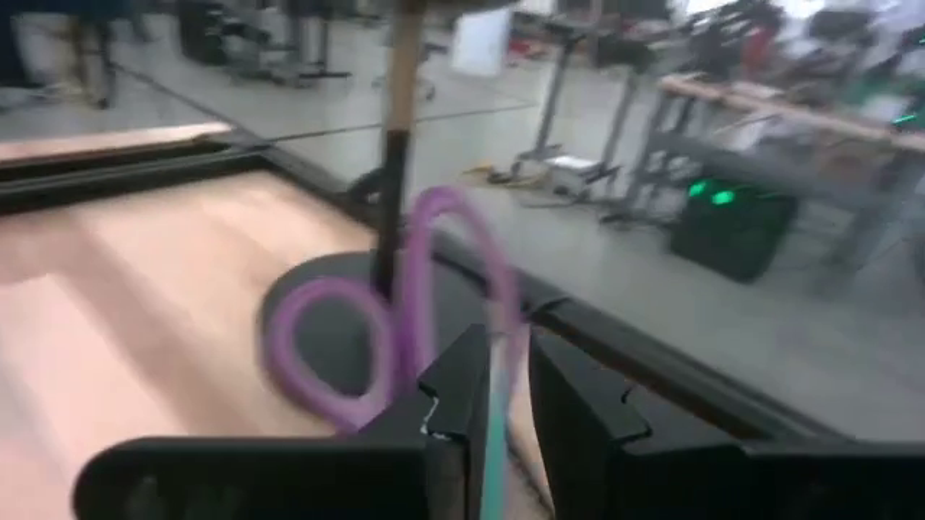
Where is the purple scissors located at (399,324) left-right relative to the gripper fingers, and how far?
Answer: left: 3.0 cm
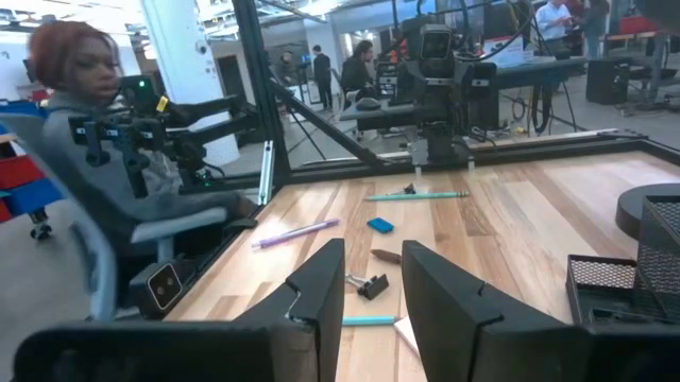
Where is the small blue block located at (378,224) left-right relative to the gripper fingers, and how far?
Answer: right: 4.6 cm
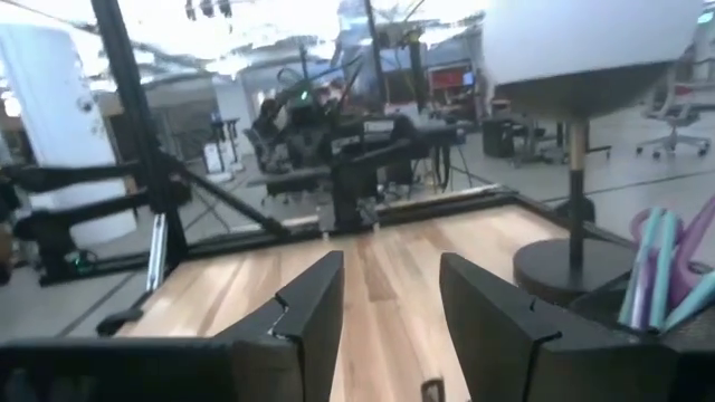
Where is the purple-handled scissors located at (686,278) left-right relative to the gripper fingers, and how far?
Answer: right: 22.7 cm
